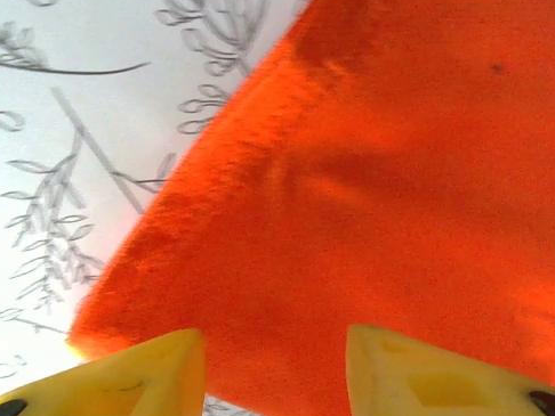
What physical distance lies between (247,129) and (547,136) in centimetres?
10.0

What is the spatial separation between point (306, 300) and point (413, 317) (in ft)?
0.137

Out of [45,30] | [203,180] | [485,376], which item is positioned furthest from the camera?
[203,180]

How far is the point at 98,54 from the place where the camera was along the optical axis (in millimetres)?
102

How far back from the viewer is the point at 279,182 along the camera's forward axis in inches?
4.92

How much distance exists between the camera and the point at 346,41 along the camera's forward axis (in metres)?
0.116

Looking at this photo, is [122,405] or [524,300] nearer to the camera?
[122,405]

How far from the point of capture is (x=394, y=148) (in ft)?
0.430

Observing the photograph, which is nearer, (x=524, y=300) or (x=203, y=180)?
(x=203, y=180)

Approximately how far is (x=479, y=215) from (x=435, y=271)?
0.077ft

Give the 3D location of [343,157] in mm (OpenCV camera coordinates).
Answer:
(19, -14, 127)

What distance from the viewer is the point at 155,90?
10.8cm

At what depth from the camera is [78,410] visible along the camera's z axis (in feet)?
0.227

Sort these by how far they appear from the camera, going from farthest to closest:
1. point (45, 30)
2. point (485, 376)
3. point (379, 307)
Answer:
point (379, 307) > point (45, 30) > point (485, 376)

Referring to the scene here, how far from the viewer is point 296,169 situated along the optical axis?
0.125m

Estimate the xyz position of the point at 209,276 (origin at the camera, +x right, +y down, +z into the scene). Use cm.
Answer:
(-2.0, 1.9, 12.8)

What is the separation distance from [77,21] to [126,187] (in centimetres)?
4.1

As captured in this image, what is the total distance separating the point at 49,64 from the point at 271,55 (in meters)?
0.053

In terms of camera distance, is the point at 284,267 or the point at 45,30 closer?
the point at 45,30

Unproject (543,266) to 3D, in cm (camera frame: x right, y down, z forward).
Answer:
(9.7, 2.1, 16.4)

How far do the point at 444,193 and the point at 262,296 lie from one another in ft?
0.216

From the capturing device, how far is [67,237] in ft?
0.377

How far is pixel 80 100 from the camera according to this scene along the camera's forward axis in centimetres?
10.4
